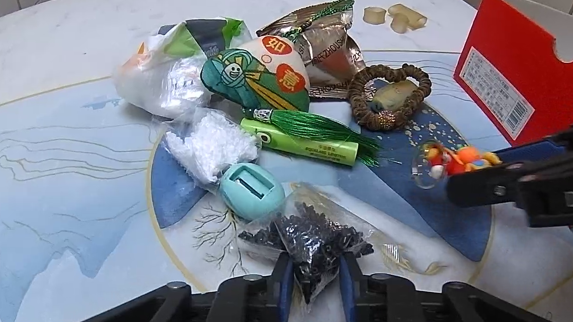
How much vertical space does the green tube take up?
~1.7 centimeters
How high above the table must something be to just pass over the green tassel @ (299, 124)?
~2.3 centimeters
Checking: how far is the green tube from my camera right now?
~22.5 centimeters
